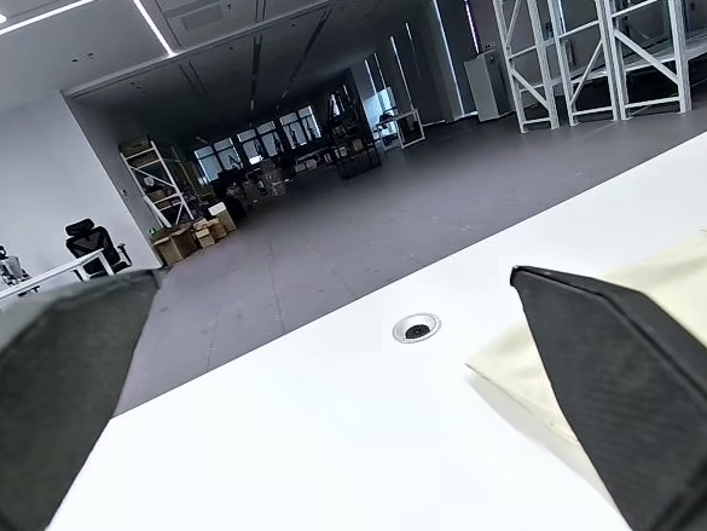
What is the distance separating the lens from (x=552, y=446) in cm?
26.1

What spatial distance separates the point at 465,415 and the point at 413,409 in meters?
0.051

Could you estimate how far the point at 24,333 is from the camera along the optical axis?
0.182 feet

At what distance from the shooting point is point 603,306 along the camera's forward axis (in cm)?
6.3

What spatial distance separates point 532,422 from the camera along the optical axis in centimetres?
28.6

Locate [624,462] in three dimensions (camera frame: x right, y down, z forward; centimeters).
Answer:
(4.5, 3.3, 5.9)

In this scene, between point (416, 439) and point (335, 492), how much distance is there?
0.079 meters

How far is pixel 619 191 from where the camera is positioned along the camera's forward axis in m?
0.649

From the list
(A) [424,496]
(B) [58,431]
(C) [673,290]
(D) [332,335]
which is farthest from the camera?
(D) [332,335]

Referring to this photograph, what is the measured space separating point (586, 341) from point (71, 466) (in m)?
0.096

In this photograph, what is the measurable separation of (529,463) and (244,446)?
0.914ft

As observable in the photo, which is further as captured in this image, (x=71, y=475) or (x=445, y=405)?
(x=445, y=405)

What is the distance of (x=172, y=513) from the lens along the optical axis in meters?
0.335

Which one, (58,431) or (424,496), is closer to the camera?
(58,431)

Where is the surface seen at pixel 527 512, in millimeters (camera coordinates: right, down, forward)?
(111, 157, 228)

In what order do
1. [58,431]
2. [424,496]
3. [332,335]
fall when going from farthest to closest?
[332,335]
[424,496]
[58,431]

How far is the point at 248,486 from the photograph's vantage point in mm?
333

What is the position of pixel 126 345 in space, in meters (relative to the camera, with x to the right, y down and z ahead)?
(-0.051, 0.018, 0.083)

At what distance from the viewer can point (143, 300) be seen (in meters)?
0.090

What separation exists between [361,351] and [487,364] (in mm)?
172

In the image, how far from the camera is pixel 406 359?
1.409ft

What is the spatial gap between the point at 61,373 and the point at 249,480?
0.334 meters
